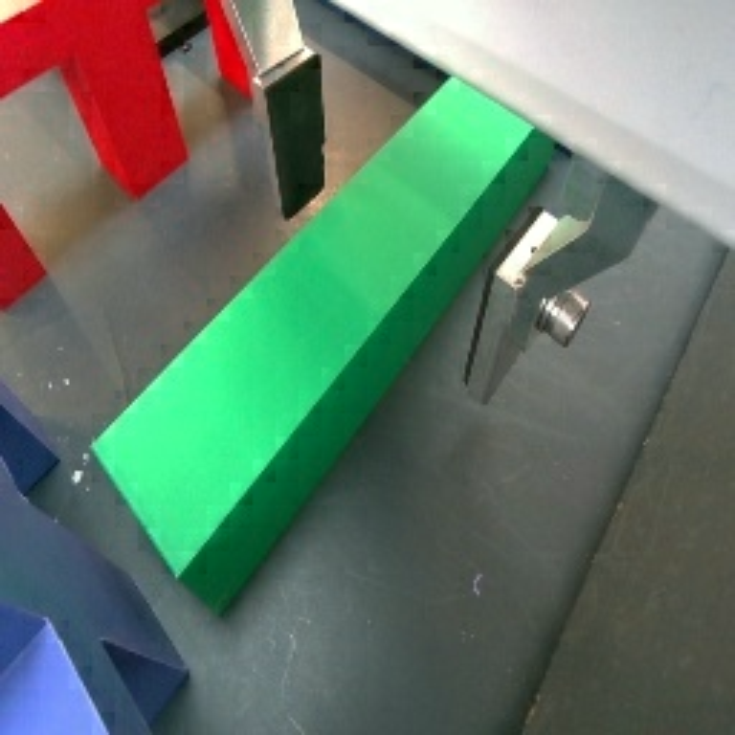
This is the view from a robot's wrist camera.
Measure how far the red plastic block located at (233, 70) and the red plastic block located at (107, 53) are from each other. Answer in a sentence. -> Between the red plastic block located at (233, 70) and the red plastic block located at (107, 53), the distance is 74 millimeters.
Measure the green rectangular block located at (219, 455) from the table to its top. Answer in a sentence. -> In this pose, the height of the green rectangular block located at (219, 455) is 37 millimeters.
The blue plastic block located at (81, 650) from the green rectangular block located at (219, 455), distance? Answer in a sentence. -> Measured in 3D, the distance from the blue plastic block located at (81, 650) to the green rectangular block located at (219, 455) is 45 millimeters.
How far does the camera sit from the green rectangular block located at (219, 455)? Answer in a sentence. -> The depth of the green rectangular block located at (219, 455) is 112 millimeters.
